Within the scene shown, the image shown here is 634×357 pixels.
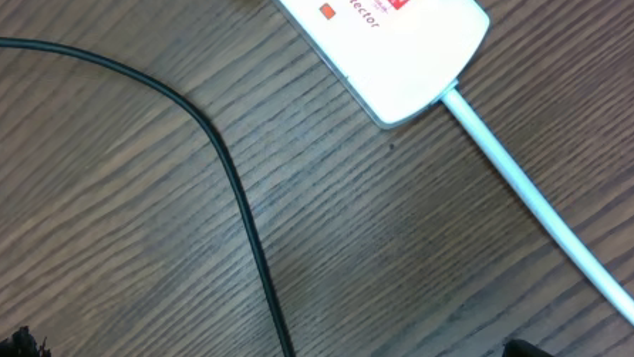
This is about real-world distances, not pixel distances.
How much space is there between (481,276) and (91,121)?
0.22 meters

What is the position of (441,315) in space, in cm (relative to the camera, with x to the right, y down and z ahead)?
(5.9, 6.6, 22.6)

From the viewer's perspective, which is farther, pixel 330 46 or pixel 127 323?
pixel 127 323

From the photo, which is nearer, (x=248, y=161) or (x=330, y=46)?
(x=330, y=46)

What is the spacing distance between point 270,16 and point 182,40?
48mm

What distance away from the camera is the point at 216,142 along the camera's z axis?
0.23 m

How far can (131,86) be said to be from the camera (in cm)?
24.3

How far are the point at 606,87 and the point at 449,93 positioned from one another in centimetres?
7.4

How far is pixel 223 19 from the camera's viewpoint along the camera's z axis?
0.788 feet

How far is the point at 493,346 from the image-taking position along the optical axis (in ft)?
0.73

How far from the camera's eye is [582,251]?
214mm

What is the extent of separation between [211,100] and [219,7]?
4.9cm

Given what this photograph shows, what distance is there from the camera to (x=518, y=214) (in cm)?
22.5

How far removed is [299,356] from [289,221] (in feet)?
0.22

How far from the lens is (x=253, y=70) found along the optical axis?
0.24 m

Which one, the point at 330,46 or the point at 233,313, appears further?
the point at 233,313

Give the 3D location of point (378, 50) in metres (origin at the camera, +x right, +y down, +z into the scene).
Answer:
(0.026, -0.056, 0.207)

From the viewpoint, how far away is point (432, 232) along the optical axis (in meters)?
0.23

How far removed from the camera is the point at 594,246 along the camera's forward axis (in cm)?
22.2

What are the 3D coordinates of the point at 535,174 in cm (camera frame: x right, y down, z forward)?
(10.2, -0.2, 22.6)

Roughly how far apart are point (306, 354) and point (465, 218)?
0.339 feet
